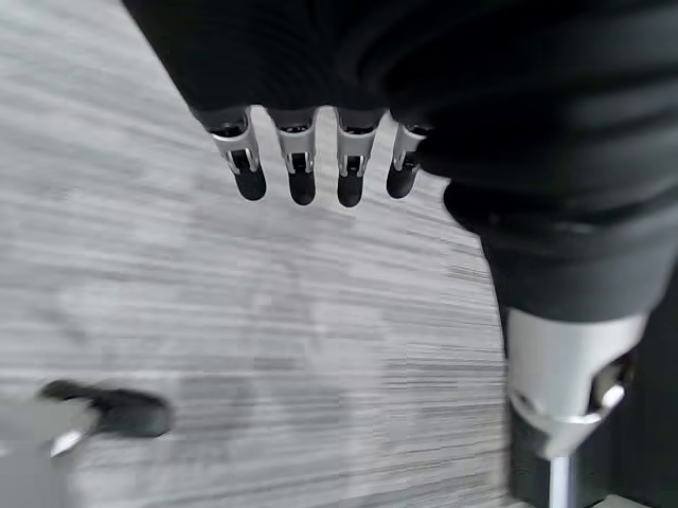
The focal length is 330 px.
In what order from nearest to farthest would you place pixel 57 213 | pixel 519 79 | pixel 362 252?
pixel 519 79 → pixel 57 213 → pixel 362 252

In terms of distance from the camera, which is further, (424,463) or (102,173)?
(424,463)

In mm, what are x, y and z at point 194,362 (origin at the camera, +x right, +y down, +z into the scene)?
(-263, 156, 577)

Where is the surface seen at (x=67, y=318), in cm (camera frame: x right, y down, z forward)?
(-42.0, 6.9, 50.2)

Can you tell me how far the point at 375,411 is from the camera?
29.30 inches

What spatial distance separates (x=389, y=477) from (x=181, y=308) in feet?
1.888

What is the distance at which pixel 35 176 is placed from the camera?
50.1 centimetres

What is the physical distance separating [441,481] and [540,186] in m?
0.953

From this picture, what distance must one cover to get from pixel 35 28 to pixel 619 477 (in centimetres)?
169.0

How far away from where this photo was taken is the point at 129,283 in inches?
21.44

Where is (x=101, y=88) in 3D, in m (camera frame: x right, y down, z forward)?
(-0.407, -0.306, 0.553)

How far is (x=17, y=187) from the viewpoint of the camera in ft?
1.607

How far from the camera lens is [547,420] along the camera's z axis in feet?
0.263

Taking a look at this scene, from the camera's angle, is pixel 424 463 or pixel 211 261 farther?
pixel 424 463

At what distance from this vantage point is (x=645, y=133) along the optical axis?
1.57 inches

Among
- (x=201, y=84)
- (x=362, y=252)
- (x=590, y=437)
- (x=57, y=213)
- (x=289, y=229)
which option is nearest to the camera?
(x=201, y=84)

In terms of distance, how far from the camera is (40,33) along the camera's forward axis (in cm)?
52.2

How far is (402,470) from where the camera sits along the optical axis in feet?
2.508

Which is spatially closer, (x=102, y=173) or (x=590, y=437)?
(x=102, y=173)

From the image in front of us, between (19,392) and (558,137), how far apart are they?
67.4cm

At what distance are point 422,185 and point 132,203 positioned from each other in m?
0.648

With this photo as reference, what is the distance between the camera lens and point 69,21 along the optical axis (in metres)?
0.542

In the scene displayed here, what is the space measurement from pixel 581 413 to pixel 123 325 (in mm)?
619
